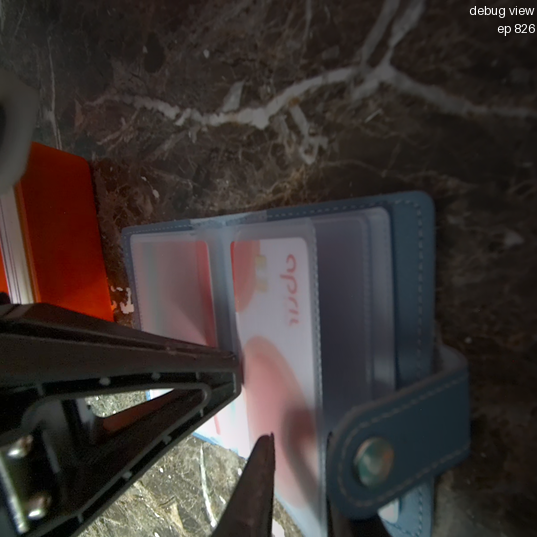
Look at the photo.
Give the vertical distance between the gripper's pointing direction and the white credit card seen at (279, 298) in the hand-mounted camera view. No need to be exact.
You need 0.04 m up.
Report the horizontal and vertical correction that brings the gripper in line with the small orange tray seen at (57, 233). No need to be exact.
Adjust 0.13 m left and 0.03 m up.
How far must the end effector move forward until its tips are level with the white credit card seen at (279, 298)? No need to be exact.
Around 0.02 m to go.
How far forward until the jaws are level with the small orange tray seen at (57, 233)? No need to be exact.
0.10 m in the pointing direction.
